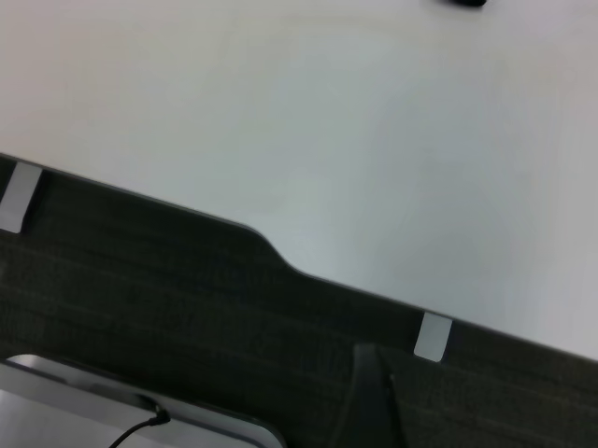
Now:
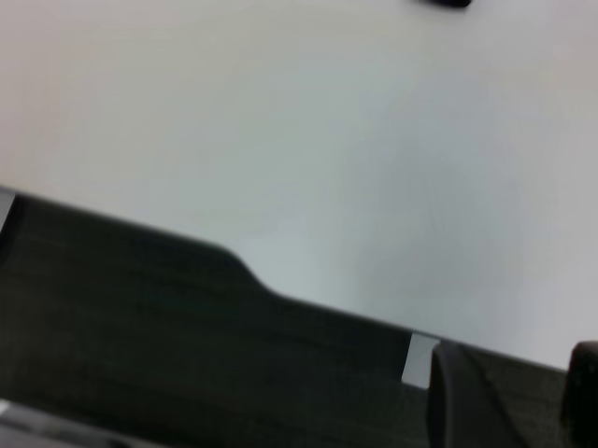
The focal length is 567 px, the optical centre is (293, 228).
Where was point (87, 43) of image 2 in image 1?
[128, 27]
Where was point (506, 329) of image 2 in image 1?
[512, 312]
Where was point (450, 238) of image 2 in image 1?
[464, 225]
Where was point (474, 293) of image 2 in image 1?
[484, 278]
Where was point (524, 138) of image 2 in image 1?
[541, 132]
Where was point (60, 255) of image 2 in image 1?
[88, 219]
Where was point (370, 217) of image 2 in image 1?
[389, 203]
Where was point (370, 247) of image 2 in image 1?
[388, 231]
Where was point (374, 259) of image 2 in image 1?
[391, 242]
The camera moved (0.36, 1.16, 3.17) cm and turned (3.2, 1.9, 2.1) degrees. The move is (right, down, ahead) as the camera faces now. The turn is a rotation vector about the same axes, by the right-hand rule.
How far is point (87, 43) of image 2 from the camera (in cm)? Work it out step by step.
Same point in image 1: (128, 27)
Lens distortion: small
Without the rotation = (128, 27) rotated by (-3.2, -1.9, -2.1) degrees = (104, 67)
Shift in y = 67 - 43 = 24 px
Pixels from centre = 67 - 228 = -161 px
Depth = (focal length * move down - pixels from centre * move ahead) / shift = (567 * 1.16 - (-161) * 3.17) / 24 = (657.72 - (-510.37)) / 24 = 1168.09 / 24 = 48.7 cm
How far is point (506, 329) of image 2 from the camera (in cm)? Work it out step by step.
Same point in image 1: (512, 312)
Lens distortion: small
Without the rotation = (512, 312) rotated by (-3.2, -1.9, -2.1) degrees = (496, 336)
Shift in x = 496 - 506 = -10 px
Pixels from centre = 496 - 293 = 203 px
Depth = (focal length * move right - pixels from centre * move ahead) / shift = (567 * 0.36 - 203 * 3.17) / (-10) = (204.12 - 643.51) / (-10) = -439.39 / (-10) = 43.9 cm
